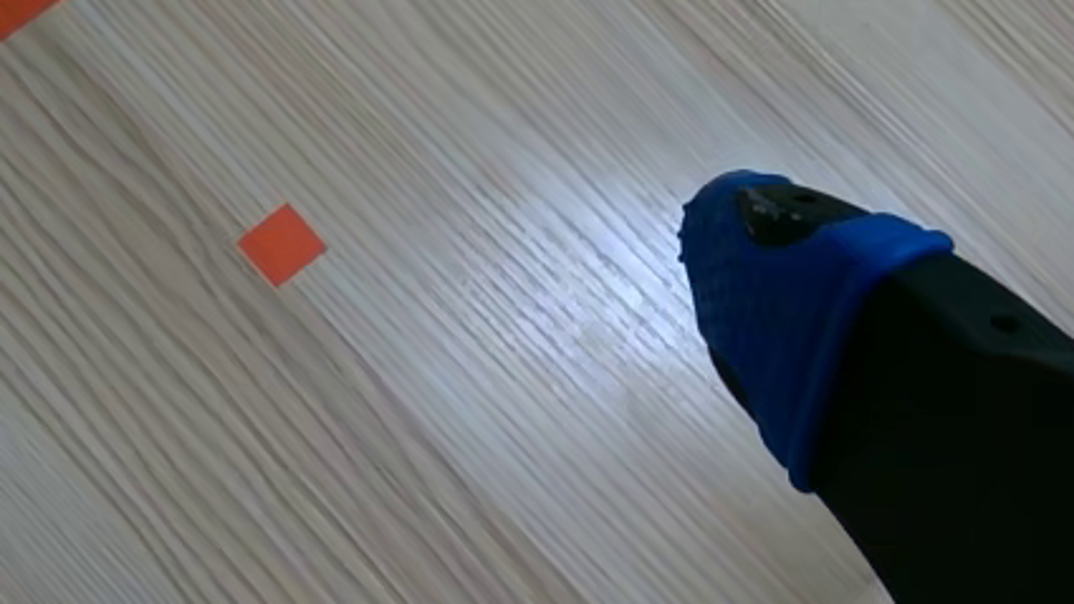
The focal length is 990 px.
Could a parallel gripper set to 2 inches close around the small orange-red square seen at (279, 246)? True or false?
true
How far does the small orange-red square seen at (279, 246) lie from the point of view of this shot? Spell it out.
twelve inches
